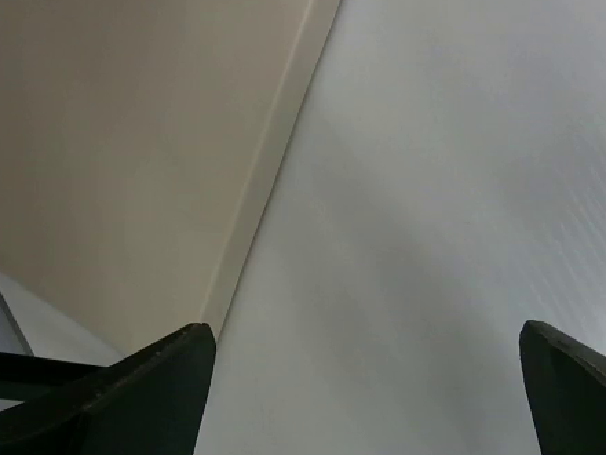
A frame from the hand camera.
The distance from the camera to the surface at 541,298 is 8.7 inches.
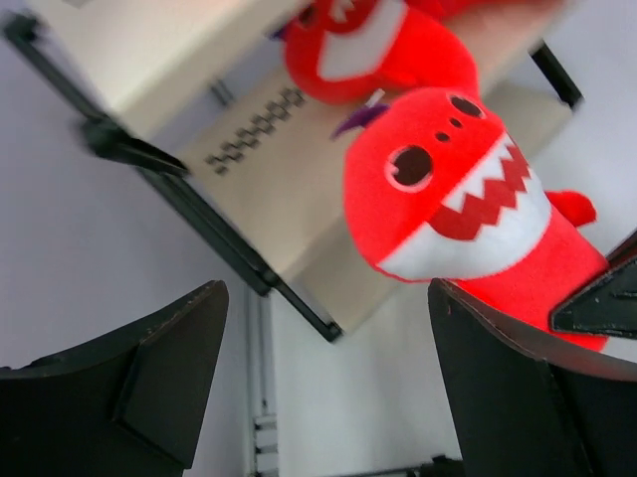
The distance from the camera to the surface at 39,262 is 14.3 inches.
